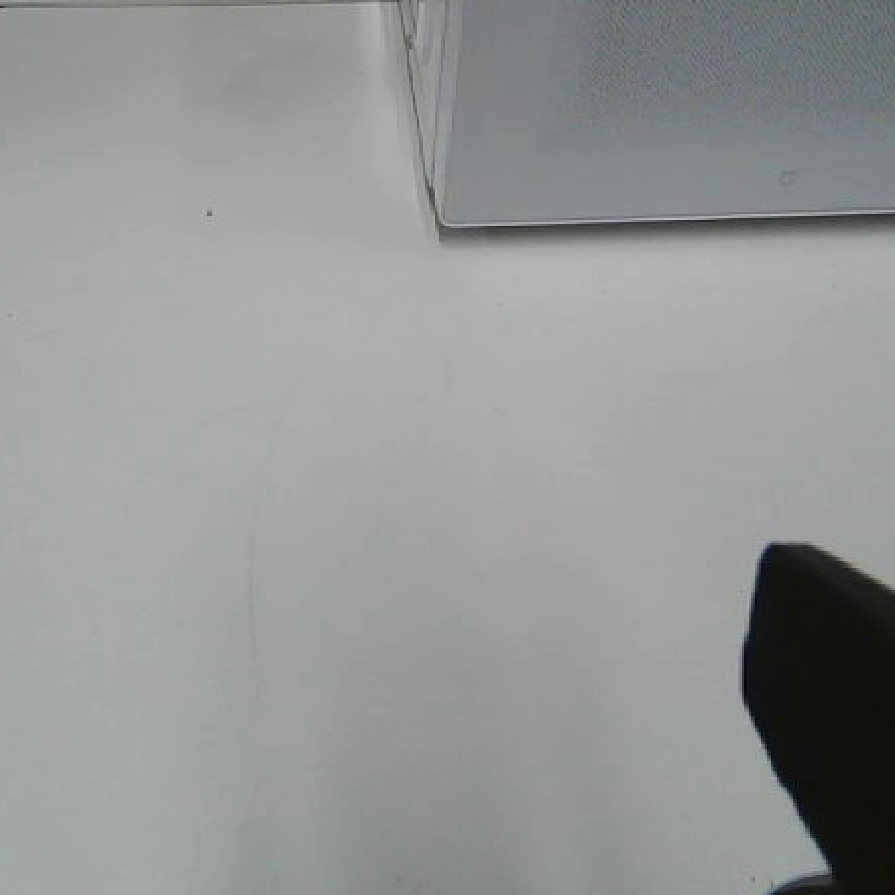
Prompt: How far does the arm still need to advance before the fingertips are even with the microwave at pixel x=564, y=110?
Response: 39.8 cm.

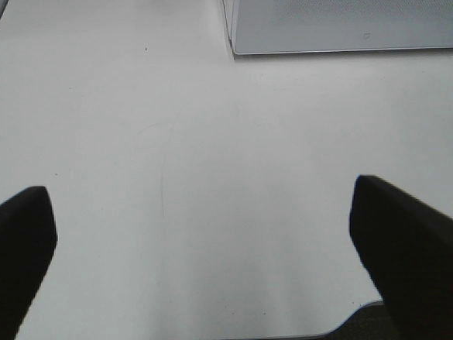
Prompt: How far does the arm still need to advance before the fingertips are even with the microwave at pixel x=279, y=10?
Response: 40.6 cm.

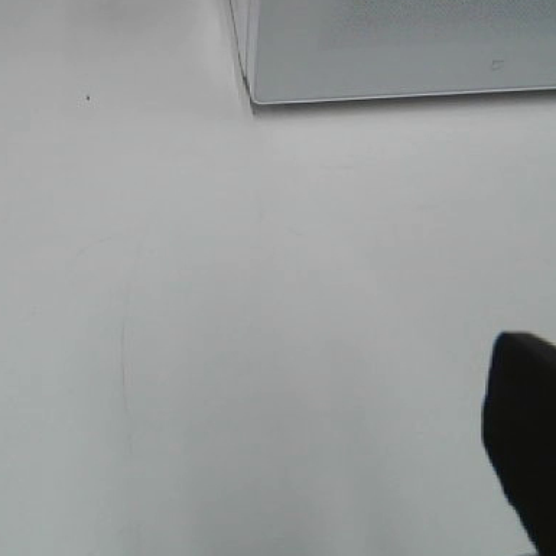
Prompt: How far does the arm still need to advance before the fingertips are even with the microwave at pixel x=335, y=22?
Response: 40.8 cm.

